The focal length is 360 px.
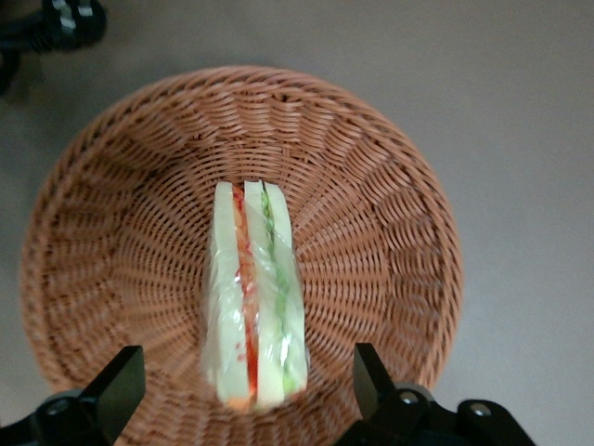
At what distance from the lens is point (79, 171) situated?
223mm

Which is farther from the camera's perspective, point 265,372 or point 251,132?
point 251,132

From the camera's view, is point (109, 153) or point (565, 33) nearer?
point (109, 153)

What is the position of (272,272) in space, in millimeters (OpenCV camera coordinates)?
(-18, 29, 238)

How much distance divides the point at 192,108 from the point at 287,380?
18.9 cm

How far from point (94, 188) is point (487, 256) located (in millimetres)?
307

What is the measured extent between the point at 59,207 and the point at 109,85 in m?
0.112

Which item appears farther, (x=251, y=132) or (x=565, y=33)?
(x=565, y=33)

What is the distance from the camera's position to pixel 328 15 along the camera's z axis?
0.924 feet

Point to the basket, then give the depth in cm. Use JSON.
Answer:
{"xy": [371, 232], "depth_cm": 28.5}

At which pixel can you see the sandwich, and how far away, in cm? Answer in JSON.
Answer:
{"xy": [252, 303], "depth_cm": 22.9}

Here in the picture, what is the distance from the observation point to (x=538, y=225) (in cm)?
30.3

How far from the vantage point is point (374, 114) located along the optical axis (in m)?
0.243

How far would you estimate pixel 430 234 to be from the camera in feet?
0.849

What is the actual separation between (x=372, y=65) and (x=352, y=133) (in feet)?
0.240

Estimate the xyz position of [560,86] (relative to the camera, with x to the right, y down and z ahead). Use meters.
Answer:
(0.213, -0.115, 0.293)

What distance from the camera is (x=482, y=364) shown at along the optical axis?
1.023ft

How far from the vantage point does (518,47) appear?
289 millimetres

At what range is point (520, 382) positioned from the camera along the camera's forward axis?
0.314 meters
